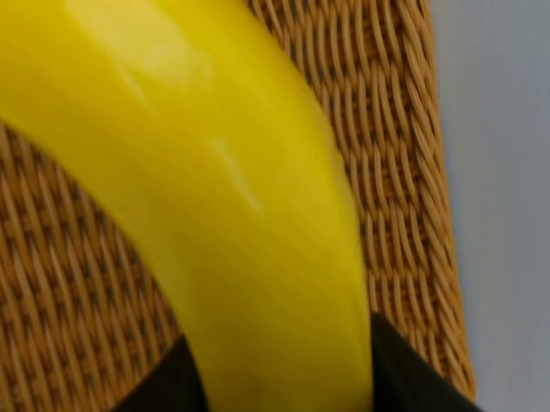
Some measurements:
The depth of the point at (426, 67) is 18.0 centimetres.
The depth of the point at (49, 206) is 15.9 centimetres.
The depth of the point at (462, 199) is 20.3 centimetres.
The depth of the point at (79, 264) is 16.5 centimetres.
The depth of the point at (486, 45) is 18.8 centimetres.
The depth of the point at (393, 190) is 18.8 centimetres.
